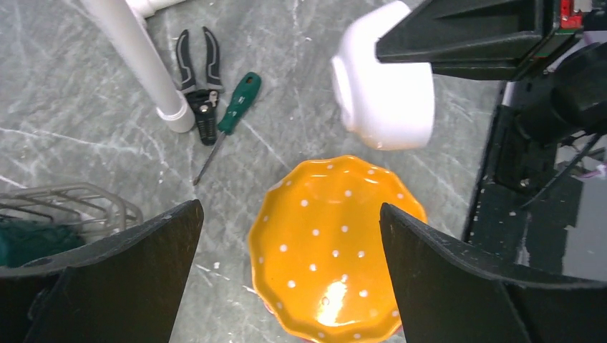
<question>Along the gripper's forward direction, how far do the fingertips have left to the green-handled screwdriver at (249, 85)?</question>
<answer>24.6 centimetres</answer>
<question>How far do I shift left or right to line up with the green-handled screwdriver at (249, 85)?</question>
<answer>6.3 centimetres left</answer>
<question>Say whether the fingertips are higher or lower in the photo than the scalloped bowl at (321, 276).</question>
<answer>higher</answer>
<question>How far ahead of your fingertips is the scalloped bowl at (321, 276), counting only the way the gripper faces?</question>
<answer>4.0 centimetres</answer>
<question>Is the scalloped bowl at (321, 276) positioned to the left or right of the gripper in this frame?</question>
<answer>right</answer>
